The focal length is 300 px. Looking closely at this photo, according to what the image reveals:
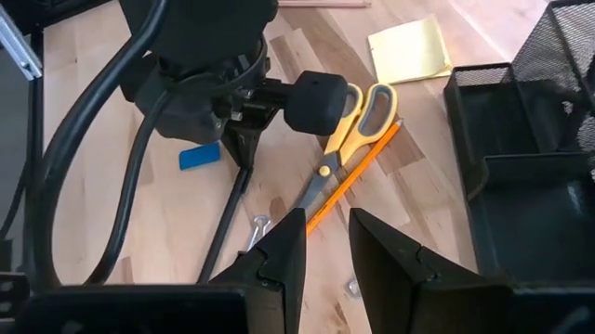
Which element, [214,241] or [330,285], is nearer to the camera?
[330,285]

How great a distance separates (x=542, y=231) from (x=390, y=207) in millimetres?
123

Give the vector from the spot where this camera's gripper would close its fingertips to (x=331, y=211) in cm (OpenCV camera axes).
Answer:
(1.6, 2.3, 17.3)

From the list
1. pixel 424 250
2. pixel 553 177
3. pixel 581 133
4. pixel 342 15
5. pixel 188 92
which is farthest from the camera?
pixel 342 15

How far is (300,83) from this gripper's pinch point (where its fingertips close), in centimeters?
13.9

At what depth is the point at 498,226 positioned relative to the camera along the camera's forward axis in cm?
25.4

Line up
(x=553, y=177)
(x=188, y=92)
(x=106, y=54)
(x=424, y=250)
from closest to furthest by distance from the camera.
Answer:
(x=424, y=250) < (x=188, y=92) < (x=553, y=177) < (x=106, y=54)

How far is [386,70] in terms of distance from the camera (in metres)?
0.34

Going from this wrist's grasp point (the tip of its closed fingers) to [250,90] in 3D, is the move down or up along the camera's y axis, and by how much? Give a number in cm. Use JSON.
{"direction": "up", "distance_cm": 7.1}

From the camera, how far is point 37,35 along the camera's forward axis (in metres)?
0.47

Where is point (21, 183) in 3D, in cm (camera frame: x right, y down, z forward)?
(-33.2, 1.9, 35.2)

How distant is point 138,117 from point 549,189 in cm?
43.6

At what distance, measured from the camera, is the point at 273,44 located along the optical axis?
382mm

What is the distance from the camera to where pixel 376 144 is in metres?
0.30

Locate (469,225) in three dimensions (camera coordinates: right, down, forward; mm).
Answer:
(143, 51, 259)

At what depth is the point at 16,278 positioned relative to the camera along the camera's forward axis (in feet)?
0.91

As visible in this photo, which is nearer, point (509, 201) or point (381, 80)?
point (509, 201)

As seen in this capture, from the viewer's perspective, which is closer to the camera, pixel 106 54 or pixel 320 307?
pixel 320 307

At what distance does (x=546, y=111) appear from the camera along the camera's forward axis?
23.5 cm

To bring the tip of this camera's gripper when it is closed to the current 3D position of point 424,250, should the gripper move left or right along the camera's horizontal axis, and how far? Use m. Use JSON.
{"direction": "right", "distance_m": 0.019}

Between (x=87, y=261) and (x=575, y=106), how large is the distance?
0.43 meters

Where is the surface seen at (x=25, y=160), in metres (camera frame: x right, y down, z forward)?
(-0.340, -0.008, 0.366)

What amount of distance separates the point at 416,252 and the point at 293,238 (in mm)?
30

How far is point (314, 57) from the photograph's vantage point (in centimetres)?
36.3

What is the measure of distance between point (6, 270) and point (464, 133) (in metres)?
0.44

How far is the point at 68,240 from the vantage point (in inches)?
12.25

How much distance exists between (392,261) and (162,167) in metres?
0.32
